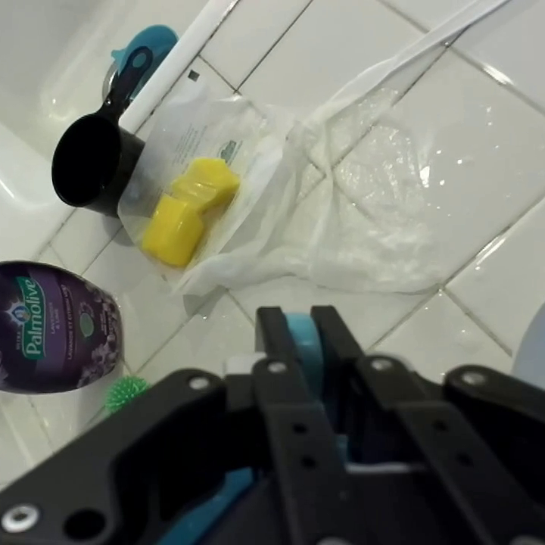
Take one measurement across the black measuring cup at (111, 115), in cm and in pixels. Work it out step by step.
Physical span ≈ 13.5 cm
Opposite edges: (76, 205), (139, 47)
Span in the image = √((139 - 76)² + (205 - 47)²) = 170 px
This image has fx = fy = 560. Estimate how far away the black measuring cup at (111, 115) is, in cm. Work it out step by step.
Distance from the camera = focal length · physical span / span in the image = 560 · 13.5 / 170 = 44.5 cm
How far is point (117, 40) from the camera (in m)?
0.78
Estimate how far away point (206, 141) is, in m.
0.45
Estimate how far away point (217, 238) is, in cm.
41.7
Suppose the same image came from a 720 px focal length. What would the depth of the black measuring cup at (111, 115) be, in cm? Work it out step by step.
Distance from the camera = focal length · physical span / span in the image = 720 · 13.5 / 170 = 57.2 cm
